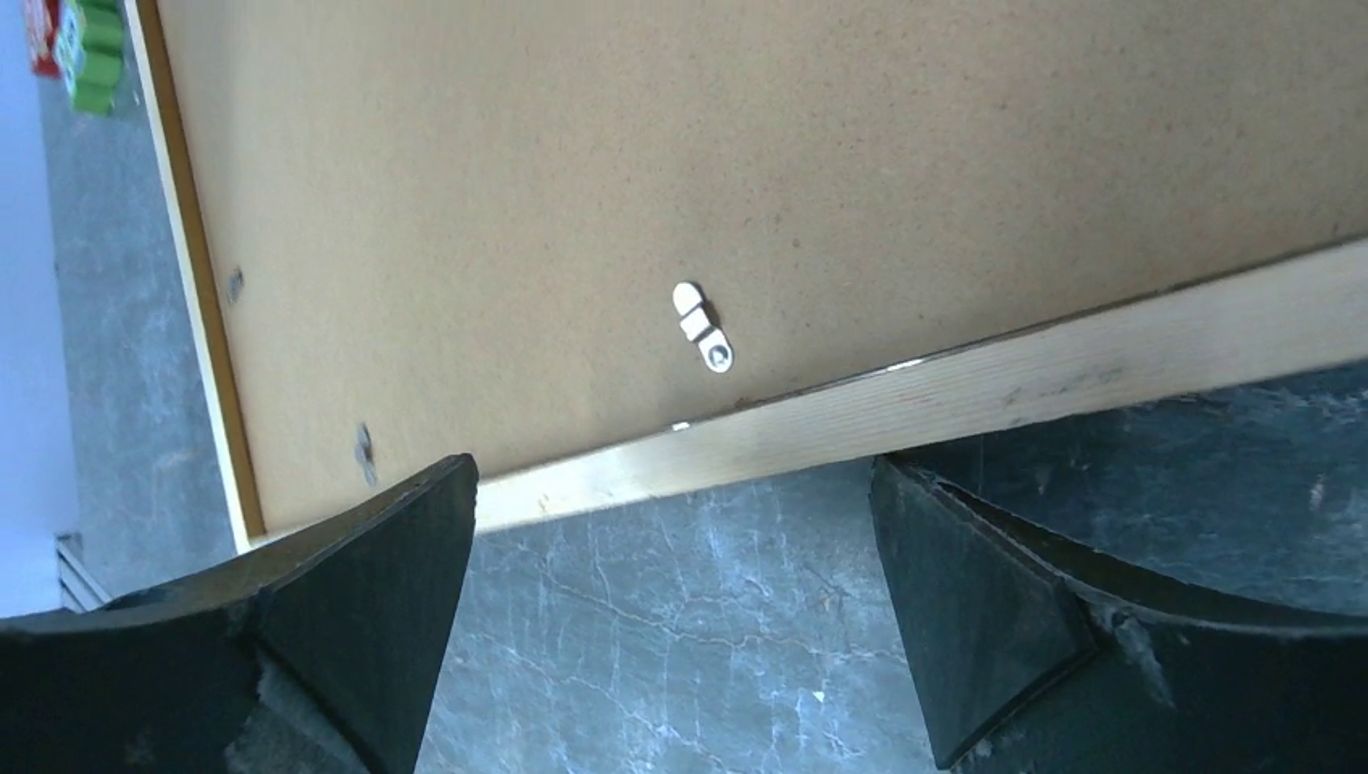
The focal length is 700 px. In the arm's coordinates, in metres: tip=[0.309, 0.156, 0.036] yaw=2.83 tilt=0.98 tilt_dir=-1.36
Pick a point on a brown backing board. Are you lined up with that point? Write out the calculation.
Brown backing board: pixel (923, 176)
Where the gripper would land if lowered straight down: (705, 459)
Offset right in the picture: about 0.045 m
Offset up in the picture: about 0.060 m
Picture right, in the arm's axes = (cos(yaw), sin(yaw)) = (cos(2.83), sin(2.83)) = (-0.952, 0.307)
Picture up, in the arm's axes = (-sin(yaw), cos(yaw)) = (-0.307, -0.952)
Move = offset right * picture right + offset up * picture up = 0.045 * (-0.952, 0.307) + 0.060 * (-0.307, -0.952) = (-0.061, -0.043) m
New position = tip + move = (0.309, 0.156) + (-0.061, -0.043) = (0.248, 0.113) m
Length of the move = sqrt((-0.061)^2 + (-0.043)^2) = 0.075 m
Lined up (within 0.02 m)? 0.075 >= 0.02, so no
